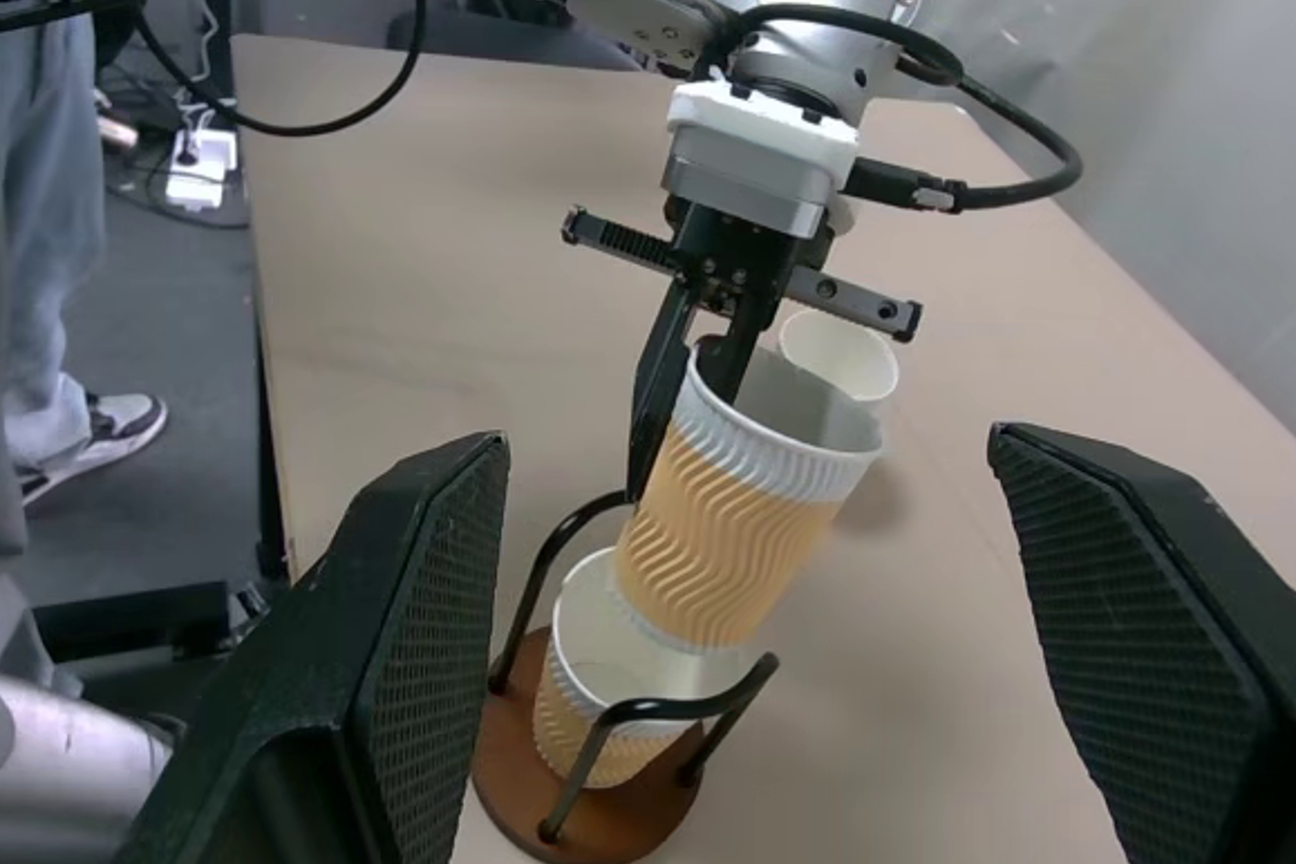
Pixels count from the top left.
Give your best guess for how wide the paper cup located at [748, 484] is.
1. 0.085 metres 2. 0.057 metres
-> 2.
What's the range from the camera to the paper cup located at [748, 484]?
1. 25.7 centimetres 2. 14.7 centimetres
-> 1.
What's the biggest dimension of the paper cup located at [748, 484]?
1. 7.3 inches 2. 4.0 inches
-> 2.
